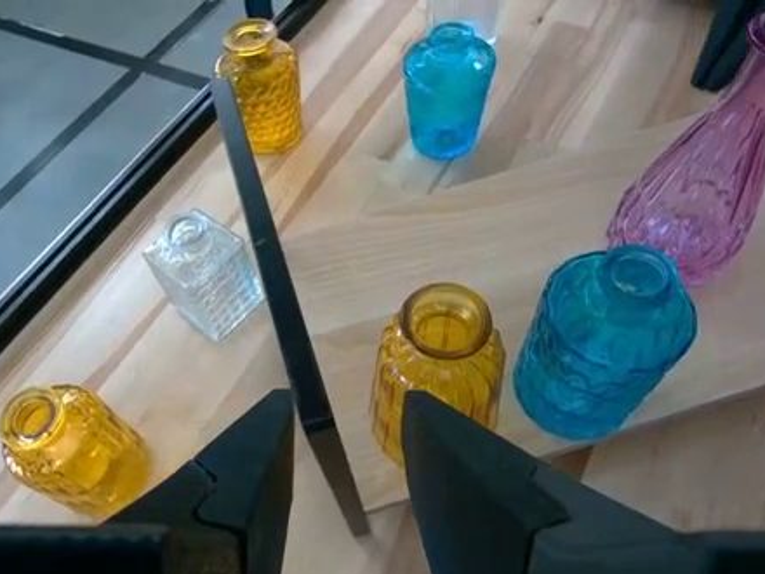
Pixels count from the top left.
Quick check: the teal-blue vase at (611, 331) wider than 2 centimeters? Format: JSON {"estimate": true}
Between the small amber vase at (442, 353) and the teal-blue vase at (611, 331), what's the distance (cm)? Roughly is fine. Format: JSON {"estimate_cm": 8}
The yellow vase at (256, 63) or the teal-blue vase at (611, 331): which one is farther away from the camera? Format: JSON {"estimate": "yellow vase"}
